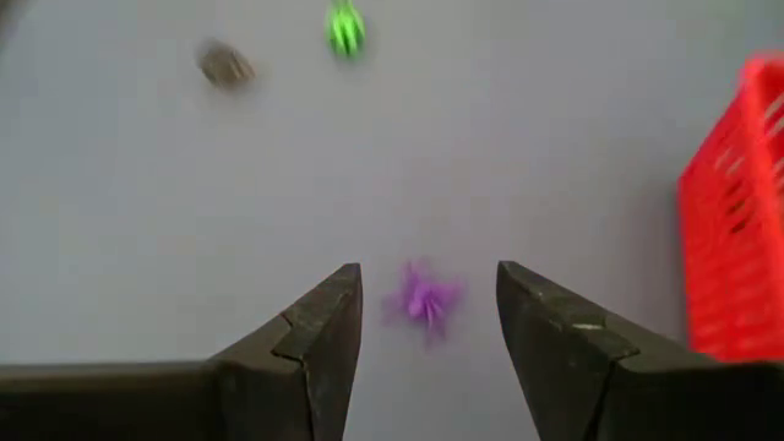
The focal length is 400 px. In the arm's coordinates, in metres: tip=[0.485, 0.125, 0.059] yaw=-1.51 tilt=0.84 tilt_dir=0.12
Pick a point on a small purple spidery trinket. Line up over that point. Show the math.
Small purple spidery trinket: pixel (424, 298)
Spot straight below the gripper: (423, 331)
Gap right in the image ≈ 0.001 m
Gap up in the image ≈ 0.013 m
Image right, in the arm's axes = (cos(yaw), sin(yaw)) = (cos(-1.51), sin(-1.51)) = (0.061, -0.998)
Image up, in the arm's axes = (-sin(yaw), cos(yaw)) = (0.998, 0.061)
Move = gap right × image right + gap up × image up = 0.001 × (0.061, -0.998) + 0.013 × (0.998, 0.061) = (0.013, 0.000) m
New position = tip + move = (0.485, 0.125) + (0.013, 0.000) = (0.498, 0.125) m
Distance to move = √(0.013² + 0.000²) = 0.013 m
Lined up already (within 0.02 m)? 0.013 < 0.02, so yes
